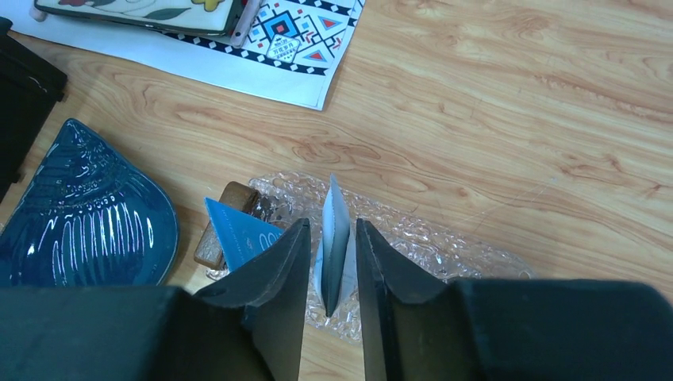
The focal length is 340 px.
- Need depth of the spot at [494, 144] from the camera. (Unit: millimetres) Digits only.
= 314
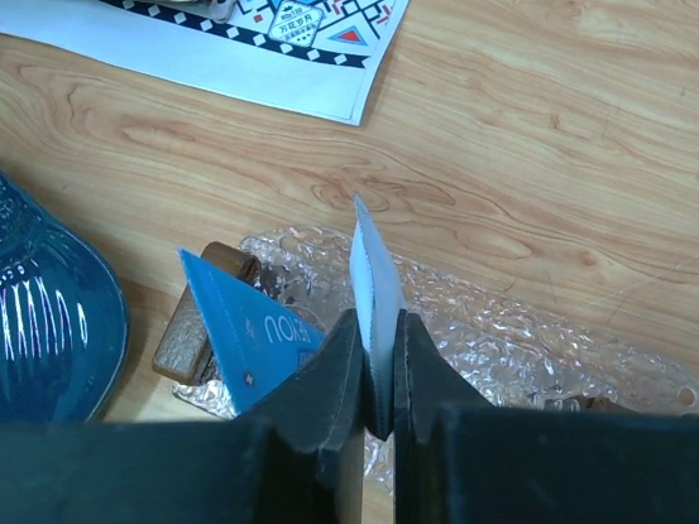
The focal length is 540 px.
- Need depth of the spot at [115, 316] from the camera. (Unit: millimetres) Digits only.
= 284
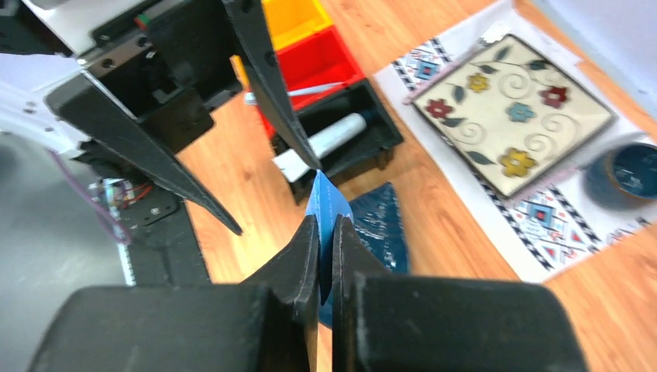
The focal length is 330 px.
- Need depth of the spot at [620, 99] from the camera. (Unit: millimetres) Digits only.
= 508
